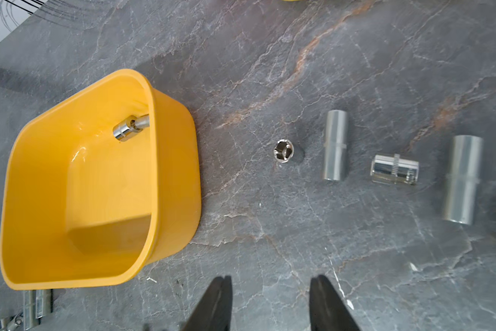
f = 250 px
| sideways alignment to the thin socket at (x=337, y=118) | 4.8 cm to the right |
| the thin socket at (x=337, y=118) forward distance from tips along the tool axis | 10.8 cm |
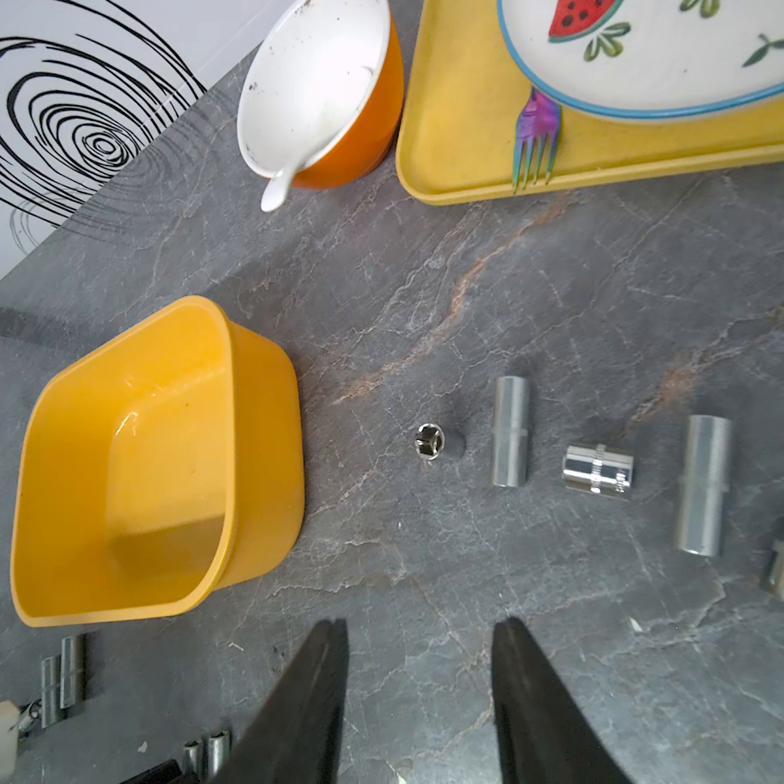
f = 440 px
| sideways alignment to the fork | 6.3 cm to the right |
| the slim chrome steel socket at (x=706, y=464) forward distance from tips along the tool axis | 7.1 cm |
